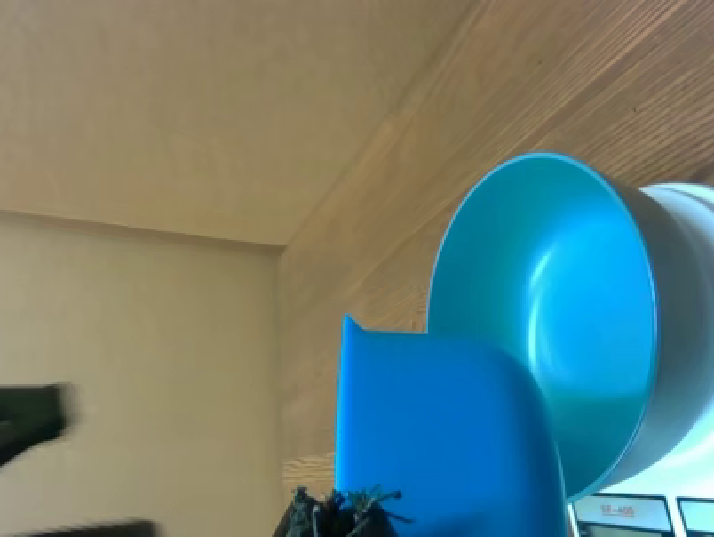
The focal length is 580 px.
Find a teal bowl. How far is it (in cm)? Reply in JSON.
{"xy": [571, 278], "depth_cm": 32.8}
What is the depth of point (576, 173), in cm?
26.1
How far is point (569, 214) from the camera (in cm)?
30.9
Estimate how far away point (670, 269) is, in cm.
21.5
